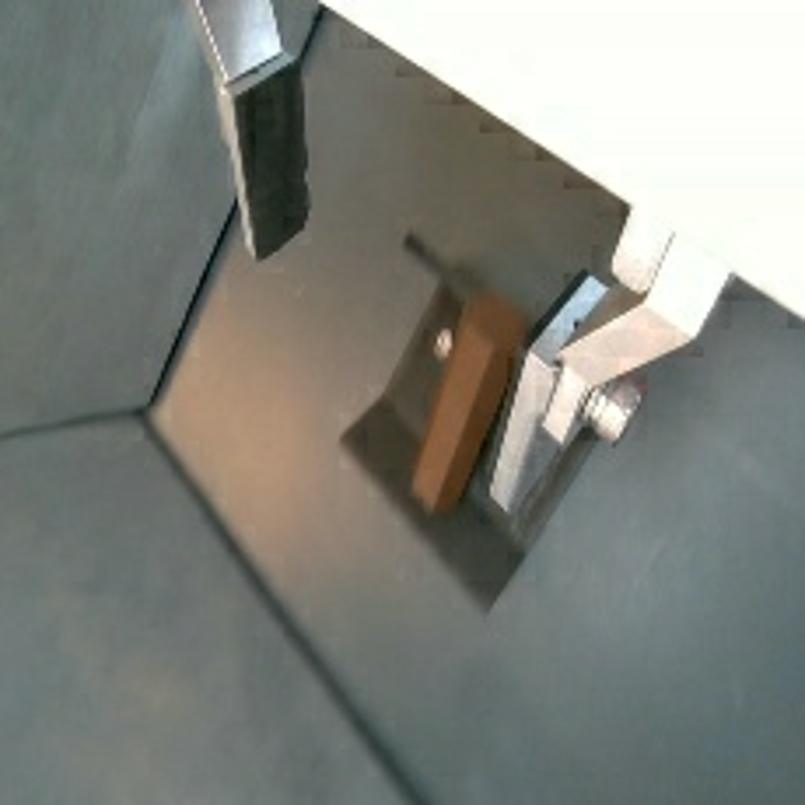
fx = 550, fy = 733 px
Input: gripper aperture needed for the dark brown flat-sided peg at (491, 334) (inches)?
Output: That'd be about 1.2 inches.
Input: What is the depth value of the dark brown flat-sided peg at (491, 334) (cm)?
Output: Its depth is about 25.6 centimetres.
